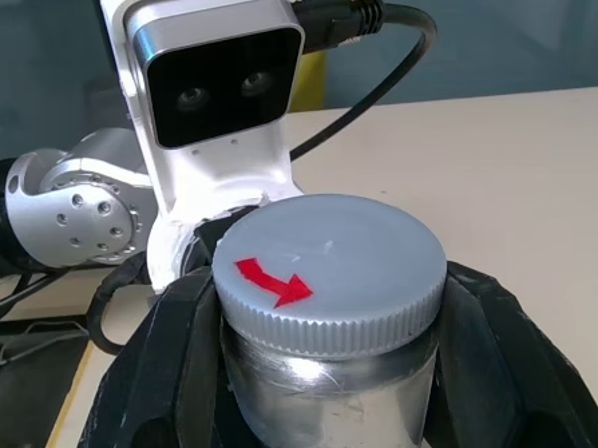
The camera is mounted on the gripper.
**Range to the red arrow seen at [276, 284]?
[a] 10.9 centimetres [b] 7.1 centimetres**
[a] 10.9 centimetres

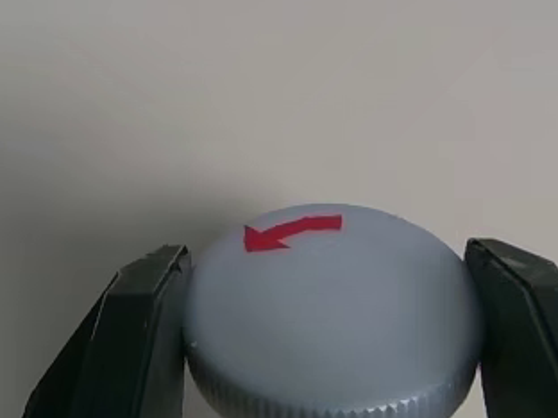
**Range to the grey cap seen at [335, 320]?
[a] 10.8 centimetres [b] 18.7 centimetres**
[a] 10.8 centimetres

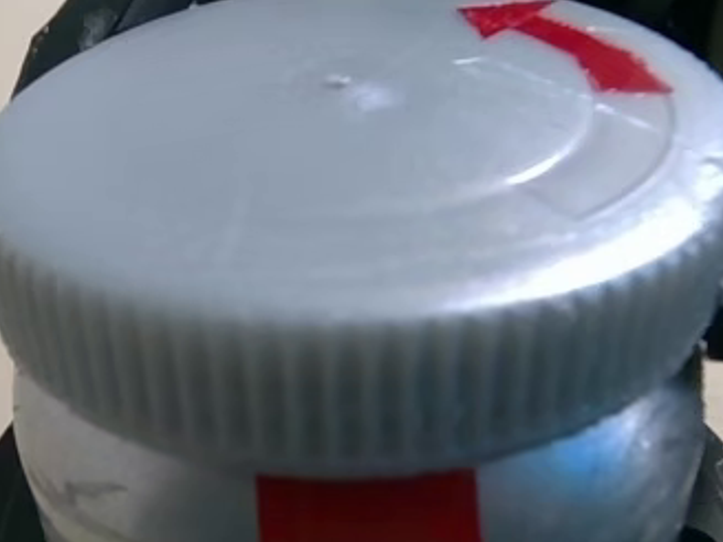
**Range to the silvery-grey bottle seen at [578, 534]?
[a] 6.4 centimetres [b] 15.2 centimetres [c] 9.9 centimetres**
[a] 6.4 centimetres

